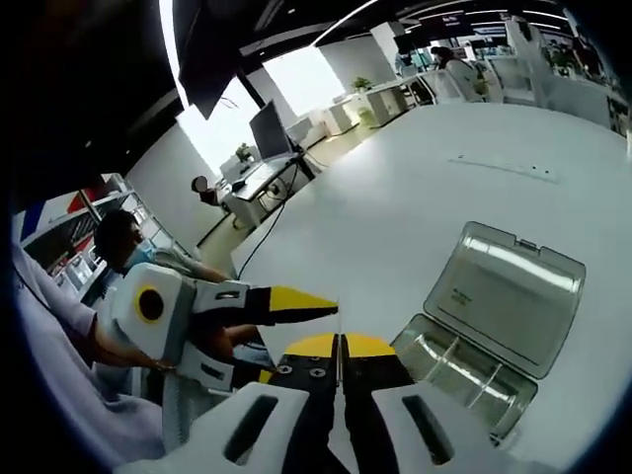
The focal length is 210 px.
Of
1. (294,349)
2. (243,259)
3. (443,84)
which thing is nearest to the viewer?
(294,349)

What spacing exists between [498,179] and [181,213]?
4.957 m

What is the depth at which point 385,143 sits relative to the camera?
2.330 ft

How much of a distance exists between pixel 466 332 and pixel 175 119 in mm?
5161

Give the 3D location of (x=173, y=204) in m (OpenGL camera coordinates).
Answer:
(-3.436, 0.774, -3.509)

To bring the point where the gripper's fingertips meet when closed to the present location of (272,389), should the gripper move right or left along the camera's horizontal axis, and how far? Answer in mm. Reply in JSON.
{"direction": "left", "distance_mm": 31}

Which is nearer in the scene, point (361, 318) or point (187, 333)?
point (187, 333)

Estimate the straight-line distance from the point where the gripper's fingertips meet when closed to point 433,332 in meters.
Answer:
0.113

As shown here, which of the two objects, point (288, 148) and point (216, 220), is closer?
point (288, 148)

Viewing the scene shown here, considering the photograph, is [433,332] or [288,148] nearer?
[433,332]

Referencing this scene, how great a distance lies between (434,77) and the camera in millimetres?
1286

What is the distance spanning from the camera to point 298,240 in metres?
0.514

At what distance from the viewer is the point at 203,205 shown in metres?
3.884

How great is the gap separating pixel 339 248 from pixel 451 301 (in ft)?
0.844

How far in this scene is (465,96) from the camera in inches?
47.73

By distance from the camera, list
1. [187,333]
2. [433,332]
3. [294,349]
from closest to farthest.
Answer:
[294,349] < [187,333] < [433,332]

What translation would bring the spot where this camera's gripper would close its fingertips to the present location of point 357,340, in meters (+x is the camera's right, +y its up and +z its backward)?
(0.002, 0.005, 0.032)

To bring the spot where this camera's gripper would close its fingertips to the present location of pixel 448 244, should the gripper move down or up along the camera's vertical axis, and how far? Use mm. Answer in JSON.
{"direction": "up", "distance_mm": 49}

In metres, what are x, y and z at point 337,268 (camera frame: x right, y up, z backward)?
(0.010, -0.050, -0.377)

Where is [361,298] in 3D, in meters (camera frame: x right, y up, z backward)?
(0.045, -0.088, -0.304)

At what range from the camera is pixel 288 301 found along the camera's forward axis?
136mm

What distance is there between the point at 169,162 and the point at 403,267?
490.4 centimetres

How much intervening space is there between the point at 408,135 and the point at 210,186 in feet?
14.249

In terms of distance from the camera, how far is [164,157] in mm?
3105

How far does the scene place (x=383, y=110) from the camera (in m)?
3.461

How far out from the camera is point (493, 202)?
0.287m

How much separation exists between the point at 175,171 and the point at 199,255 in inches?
75.38
